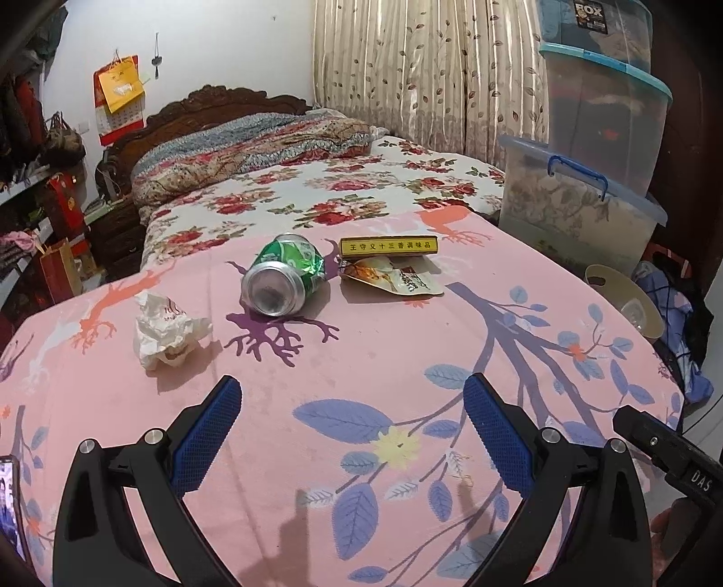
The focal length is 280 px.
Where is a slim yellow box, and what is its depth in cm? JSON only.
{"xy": [389, 246], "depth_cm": 33.7}
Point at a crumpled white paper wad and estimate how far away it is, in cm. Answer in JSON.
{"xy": [165, 330], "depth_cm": 20.4}
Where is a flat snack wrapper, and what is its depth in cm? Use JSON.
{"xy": [393, 280], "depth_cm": 32.9}
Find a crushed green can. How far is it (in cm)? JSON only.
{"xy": [283, 280], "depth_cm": 26.3}
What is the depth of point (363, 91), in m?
1.548
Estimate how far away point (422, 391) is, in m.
0.217
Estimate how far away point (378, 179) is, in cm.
100.3
